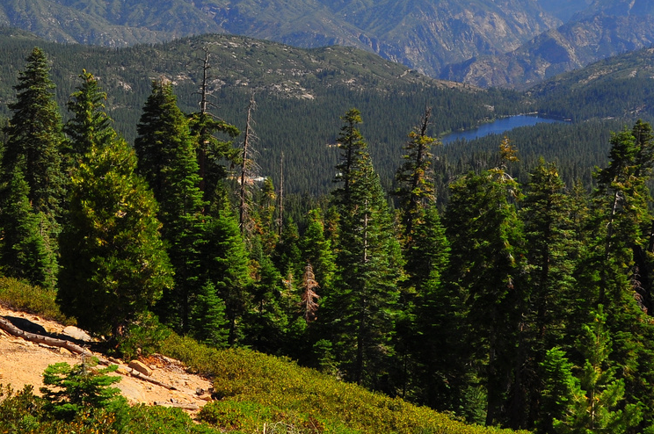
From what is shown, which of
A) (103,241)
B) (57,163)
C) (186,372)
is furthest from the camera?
(57,163)

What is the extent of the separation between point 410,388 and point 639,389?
566 inches

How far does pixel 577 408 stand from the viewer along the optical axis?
1135cm

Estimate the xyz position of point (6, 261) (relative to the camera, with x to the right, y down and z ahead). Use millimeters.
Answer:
(-18725, 2717, 35754)

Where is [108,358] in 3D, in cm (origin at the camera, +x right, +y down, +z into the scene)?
(-719, 464, 2090)

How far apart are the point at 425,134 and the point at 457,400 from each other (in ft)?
56.2

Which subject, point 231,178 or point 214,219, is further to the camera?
point 231,178

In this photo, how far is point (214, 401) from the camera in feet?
67.1

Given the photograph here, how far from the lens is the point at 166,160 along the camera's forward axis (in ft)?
122

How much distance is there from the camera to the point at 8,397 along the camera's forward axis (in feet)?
41.2

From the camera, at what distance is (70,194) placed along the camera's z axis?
68.3 feet

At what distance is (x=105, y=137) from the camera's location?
1458 inches

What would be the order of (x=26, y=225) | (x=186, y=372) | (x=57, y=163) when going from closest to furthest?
(x=186, y=372), (x=26, y=225), (x=57, y=163)

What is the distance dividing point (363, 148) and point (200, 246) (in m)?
15.0

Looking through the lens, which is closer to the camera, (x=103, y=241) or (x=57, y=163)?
(x=103, y=241)

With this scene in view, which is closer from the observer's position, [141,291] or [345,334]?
[141,291]

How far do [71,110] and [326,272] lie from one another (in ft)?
64.3

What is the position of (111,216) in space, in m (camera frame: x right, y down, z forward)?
(-7.08, 0.02, 20.59)

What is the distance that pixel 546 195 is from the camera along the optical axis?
30.9 m

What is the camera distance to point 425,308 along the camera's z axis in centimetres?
3980

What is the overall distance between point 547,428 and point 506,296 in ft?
18.0

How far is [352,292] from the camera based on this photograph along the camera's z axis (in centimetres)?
3627

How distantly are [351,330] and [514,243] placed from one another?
10189 millimetres
